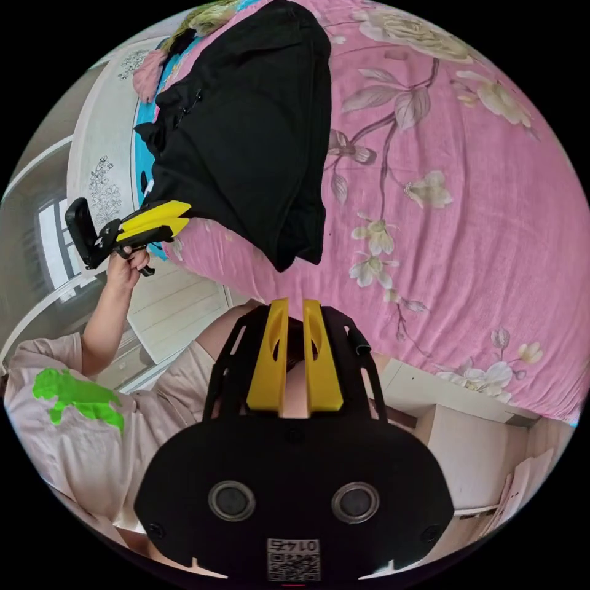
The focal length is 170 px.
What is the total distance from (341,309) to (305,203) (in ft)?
0.40

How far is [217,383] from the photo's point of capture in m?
0.07

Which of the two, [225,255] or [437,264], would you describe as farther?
[225,255]

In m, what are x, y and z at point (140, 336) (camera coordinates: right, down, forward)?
(-1.224, 0.284, 1.042)

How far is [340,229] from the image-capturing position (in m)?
0.16

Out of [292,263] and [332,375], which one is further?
[292,263]

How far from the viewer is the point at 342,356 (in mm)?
76

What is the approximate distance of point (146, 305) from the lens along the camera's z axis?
1.04 meters

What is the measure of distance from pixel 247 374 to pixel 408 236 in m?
0.16

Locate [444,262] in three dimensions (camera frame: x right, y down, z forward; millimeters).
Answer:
(127, -33, 110)

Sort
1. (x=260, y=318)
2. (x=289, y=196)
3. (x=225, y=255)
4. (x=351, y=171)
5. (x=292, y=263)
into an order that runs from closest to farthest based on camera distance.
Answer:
1. (x=260, y=318)
2. (x=351, y=171)
3. (x=289, y=196)
4. (x=292, y=263)
5. (x=225, y=255)

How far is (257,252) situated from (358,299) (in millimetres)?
157

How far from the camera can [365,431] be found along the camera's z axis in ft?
0.14

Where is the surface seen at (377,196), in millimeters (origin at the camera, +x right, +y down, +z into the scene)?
(73, -90, 123)

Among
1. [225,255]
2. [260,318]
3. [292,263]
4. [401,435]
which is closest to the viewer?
[401,435]

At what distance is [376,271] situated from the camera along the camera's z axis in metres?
0.15

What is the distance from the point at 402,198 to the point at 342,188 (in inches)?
2.20

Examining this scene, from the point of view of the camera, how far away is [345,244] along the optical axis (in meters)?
0.16

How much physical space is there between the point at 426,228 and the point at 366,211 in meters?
0.06

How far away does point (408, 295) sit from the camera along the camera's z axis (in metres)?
0.14

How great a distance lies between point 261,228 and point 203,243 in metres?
0.22

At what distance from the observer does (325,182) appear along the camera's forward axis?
143mm

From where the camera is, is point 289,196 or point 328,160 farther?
point 289,196
